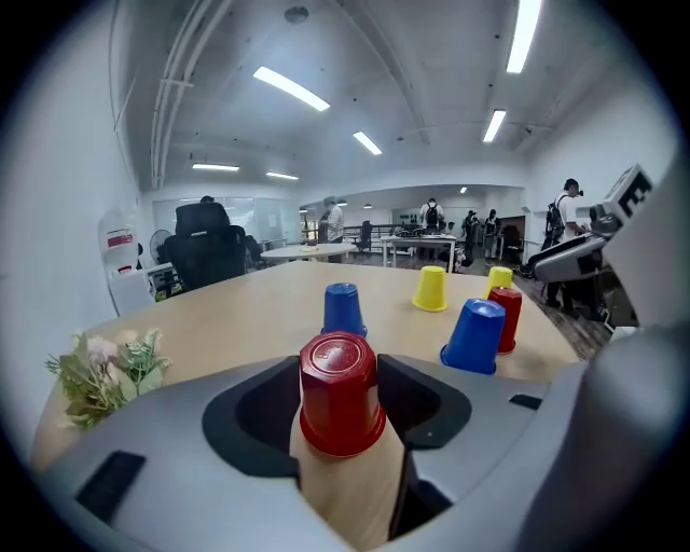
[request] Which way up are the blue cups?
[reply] The blue cups are upside down.
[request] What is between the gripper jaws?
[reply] A red cup is between the gripper jaws.
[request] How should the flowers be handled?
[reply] Gently, without crushing the petals.
[request] What is the depth value of the red cup located at (341, 394)? [feet] Tell me briefly.
[reply] Maybe 0.3 feet.
[request] Point (460, 148) is how far from the camera? [feet] Answer in a sentence.
[reply] Its depth is about 10.3 feet.
